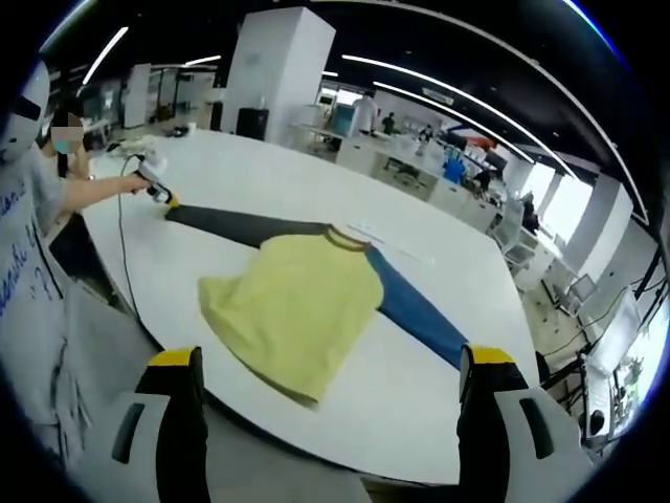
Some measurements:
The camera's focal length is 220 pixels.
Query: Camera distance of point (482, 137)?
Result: 4244 mm
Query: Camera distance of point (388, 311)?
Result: 438 mm
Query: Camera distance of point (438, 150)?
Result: 2105 mm
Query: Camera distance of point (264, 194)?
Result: 713 mm
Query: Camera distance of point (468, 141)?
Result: 4208 mm
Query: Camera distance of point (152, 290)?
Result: 318 mm
